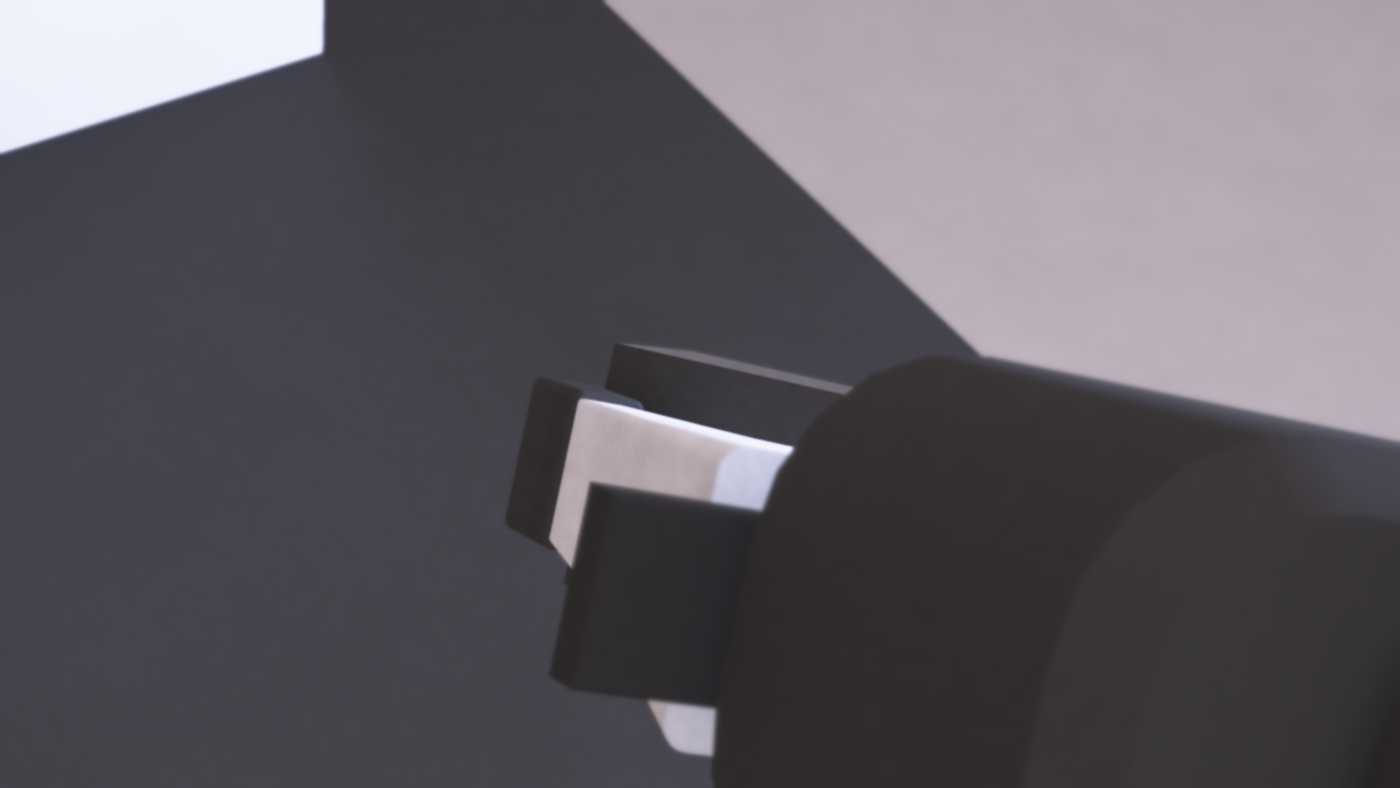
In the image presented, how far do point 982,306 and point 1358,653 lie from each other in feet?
6.377

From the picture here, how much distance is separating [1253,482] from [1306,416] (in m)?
1.939

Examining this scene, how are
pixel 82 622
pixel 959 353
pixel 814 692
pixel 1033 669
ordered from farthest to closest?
pixel 959 353, pixel 82 622, pixel 814 692, pixel 1033 669

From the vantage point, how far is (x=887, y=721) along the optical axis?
0.573 ft

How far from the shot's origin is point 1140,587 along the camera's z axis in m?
0.157

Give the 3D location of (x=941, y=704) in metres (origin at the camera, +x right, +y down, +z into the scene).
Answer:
(0.016, 0.021, 0.169)

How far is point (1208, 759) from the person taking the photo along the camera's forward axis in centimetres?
15.9

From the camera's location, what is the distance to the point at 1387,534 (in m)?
0.162

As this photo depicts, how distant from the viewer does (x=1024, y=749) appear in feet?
0.522

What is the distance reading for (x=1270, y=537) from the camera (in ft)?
0.520

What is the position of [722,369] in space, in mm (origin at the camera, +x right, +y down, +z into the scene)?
(3, -3, 307)

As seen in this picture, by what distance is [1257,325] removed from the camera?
2.119 m

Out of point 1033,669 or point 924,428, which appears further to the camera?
point 924,428

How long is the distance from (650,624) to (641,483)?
49 millimetres

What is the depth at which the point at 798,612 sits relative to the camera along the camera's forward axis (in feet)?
0.620

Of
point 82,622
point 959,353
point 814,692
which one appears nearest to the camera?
point 814,692

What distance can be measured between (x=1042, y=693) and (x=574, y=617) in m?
0.053

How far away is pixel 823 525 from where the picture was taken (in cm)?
18.9

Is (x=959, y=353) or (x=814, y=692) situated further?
(x=959, y=353)

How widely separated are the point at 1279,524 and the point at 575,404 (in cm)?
14.7

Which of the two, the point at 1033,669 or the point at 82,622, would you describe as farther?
the point at 82,622

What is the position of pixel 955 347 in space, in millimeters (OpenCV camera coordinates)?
(82, -15, 817)
